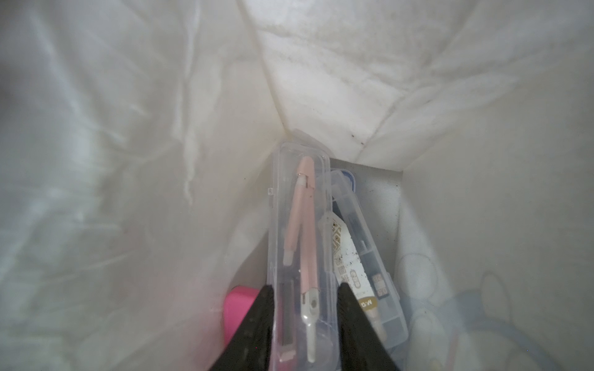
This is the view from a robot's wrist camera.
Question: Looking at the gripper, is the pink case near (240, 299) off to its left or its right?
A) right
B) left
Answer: B

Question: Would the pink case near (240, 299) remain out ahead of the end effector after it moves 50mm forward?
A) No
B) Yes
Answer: A

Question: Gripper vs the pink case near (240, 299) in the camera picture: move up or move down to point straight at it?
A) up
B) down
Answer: B

